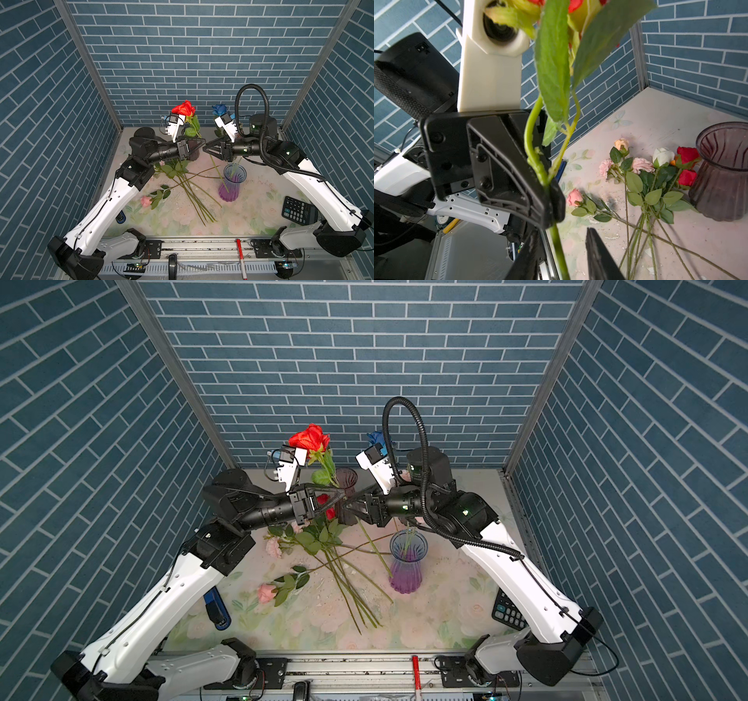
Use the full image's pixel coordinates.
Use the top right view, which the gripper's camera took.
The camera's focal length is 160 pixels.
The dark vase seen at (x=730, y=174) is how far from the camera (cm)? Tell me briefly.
Estimated at 26.8 cm.

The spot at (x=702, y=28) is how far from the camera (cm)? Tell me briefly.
Estimated at 47.4 cm.

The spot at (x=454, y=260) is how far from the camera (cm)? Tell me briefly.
Estimated at 65.4 cm.

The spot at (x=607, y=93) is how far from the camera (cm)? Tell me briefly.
Estimated at 77.8 cm.

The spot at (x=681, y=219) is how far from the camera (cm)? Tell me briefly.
Estimated at 39.9 cm.

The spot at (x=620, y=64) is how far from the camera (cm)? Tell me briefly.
Estimated at 72.8 cm.

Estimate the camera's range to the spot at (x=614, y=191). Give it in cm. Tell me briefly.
It's about 52.6 cm away.

